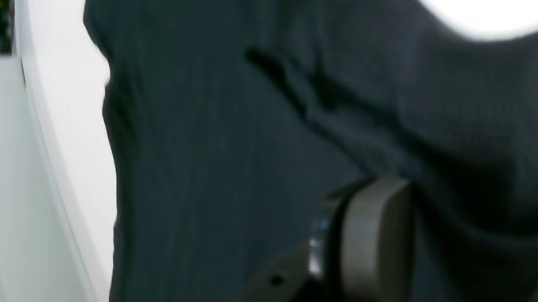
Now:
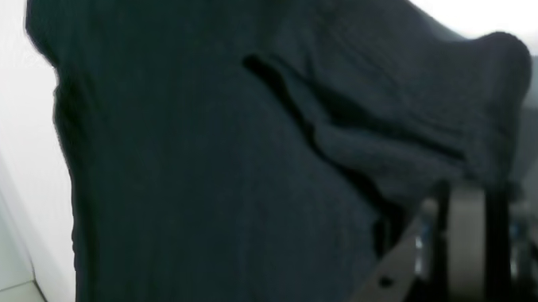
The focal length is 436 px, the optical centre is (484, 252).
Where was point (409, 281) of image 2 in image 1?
on the gripper
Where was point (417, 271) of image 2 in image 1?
on the gripper
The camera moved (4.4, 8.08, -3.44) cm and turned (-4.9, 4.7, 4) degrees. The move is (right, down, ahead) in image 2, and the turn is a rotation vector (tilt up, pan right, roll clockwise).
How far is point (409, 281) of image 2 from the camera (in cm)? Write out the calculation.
Match in image 1: it moves with the camera, so can't triangulate
Depth: about 8.6 cm
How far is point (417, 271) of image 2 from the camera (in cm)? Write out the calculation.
Match in image 1: it moves with the camera, so can't triangulate
Depth: about 8.9 cm
